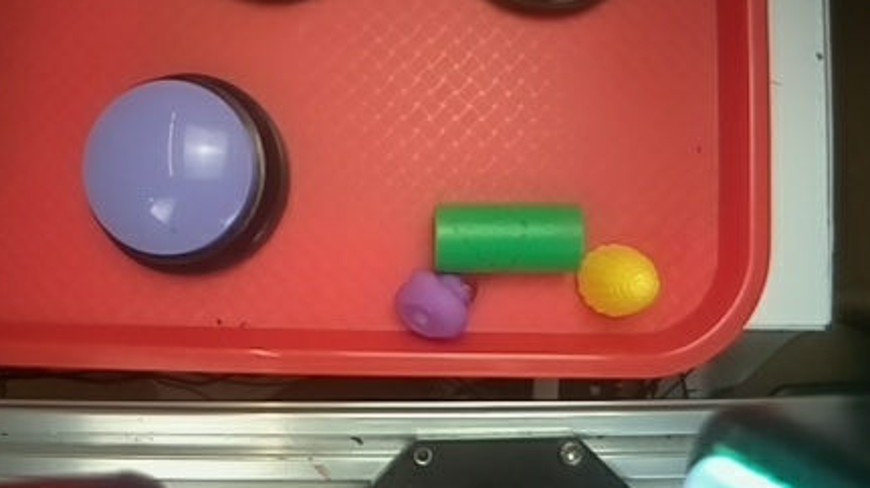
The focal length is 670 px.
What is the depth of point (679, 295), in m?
0.30
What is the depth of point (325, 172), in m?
0.30
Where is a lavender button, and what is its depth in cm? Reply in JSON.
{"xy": [178, 168], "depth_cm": 26.7}
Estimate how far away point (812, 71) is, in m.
0.31
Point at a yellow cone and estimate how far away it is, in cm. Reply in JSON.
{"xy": [616, 279], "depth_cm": 27.1}
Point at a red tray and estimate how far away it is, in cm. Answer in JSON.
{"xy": [11, 47], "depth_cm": 29.7}
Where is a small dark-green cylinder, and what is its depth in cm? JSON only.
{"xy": [509, 236], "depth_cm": 27.1}
